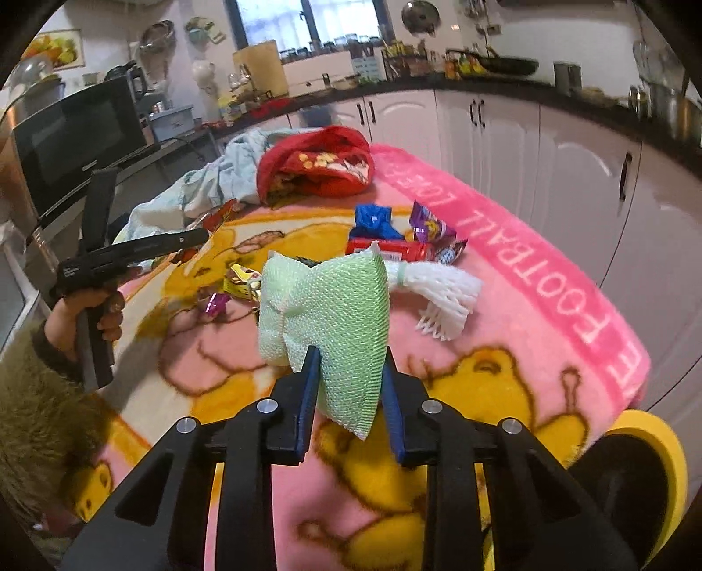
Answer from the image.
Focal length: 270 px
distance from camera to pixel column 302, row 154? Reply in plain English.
From the lens, pixel column 302, row 154 is about 39 centimeters away.

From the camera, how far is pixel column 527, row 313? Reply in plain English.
Pixel column 527, row 313 is at a depth of 20 centimeters.

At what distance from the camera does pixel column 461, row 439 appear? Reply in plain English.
The camera sees pixel column 461, row 439 at a depth of 6 centimeters.

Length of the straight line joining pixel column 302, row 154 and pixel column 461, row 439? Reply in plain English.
Straight-line distance, pixel column 302, row 154 to pixel column 461, row 439: 43 centimeters.

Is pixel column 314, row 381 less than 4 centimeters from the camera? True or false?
False.

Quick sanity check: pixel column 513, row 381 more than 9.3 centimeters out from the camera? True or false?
True.

